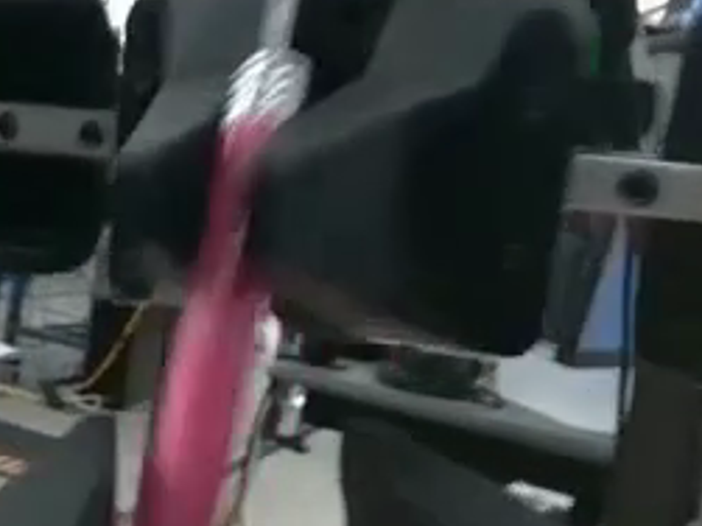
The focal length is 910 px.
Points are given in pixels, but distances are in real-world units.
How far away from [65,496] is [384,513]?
3.2 centimetres

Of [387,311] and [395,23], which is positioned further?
[395,23]

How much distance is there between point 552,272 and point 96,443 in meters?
0.088

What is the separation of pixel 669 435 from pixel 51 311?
4938mm

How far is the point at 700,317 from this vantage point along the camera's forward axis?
6.69 inches

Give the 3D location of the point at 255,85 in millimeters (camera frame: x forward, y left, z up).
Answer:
(114, 12, 22)

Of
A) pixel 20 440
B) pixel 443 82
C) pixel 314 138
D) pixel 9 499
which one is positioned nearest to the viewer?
pixel 9 499

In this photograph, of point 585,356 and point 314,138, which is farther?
point 585,356

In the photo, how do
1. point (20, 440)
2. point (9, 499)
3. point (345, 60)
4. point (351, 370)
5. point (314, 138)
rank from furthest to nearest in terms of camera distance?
point (20, 440)
point (351, 370)
point (345, 60)
point (314, 138)
point (9, 499)

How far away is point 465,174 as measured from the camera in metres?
0.144

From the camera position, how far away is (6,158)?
17.9 centimetres

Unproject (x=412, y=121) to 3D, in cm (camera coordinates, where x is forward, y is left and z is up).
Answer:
(12.5, -0.7, 1.9)

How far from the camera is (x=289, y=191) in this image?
9.7 centimetres

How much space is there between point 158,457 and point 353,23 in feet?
0.347

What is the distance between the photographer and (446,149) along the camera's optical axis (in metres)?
0.136

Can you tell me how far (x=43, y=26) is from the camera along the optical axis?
6.71 inches

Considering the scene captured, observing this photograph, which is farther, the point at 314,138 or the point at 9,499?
the point at 314,138

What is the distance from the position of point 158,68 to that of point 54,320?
5197 mm

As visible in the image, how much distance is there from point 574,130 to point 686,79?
27mm

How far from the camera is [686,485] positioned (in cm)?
57.6

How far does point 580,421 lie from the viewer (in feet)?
3.214

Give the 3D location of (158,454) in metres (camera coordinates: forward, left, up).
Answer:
(0.094, 0.021, -0.020)

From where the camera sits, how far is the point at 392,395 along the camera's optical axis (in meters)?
1.029
